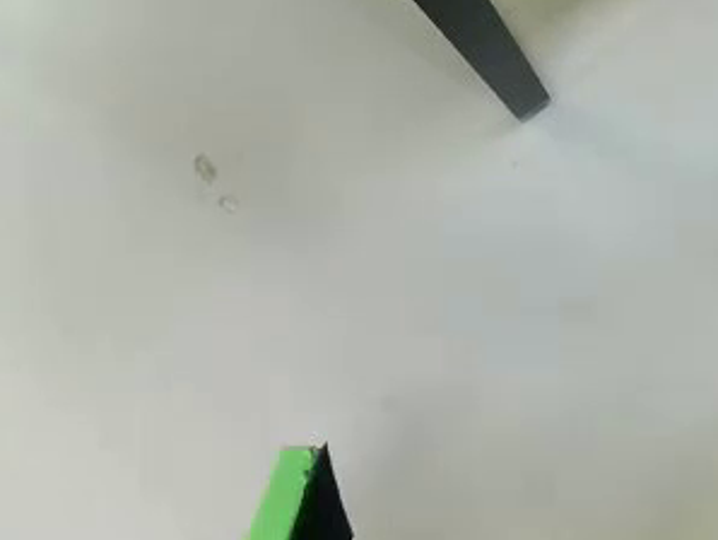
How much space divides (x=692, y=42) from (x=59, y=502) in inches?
9.86

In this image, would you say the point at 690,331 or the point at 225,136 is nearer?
the point at 690,331

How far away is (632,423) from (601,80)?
94 millimetres

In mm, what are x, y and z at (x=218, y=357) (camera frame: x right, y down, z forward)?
(-43, 27, 265)

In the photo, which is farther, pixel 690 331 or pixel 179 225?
pixel 179 225

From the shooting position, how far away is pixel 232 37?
0.876 ft

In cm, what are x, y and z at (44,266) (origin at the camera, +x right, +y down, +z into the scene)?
(-10.8, 0.0, 28.8)

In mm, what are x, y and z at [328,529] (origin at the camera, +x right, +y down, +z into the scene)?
(-5, 38, 126)

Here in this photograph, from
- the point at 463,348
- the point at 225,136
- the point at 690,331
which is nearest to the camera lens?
the point at 690,331

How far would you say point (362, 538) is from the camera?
249 mm

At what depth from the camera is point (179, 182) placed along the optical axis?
27.1 centimetres

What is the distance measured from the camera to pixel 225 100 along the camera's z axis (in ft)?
0.876

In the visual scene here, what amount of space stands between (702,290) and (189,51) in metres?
0.173

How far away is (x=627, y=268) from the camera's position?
0.226 metres

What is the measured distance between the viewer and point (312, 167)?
0.256 meters

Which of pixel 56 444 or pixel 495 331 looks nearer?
pixel 495 331

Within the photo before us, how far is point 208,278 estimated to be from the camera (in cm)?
26.7

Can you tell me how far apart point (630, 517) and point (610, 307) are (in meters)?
0.058

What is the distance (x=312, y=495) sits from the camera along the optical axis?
0.122 meters

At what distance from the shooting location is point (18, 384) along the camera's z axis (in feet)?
0.955

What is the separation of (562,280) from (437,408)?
50 millimetres

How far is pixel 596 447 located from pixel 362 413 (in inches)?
2.62

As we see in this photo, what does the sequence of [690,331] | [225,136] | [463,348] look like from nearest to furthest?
[690,331]
[463,348]
[225,136]
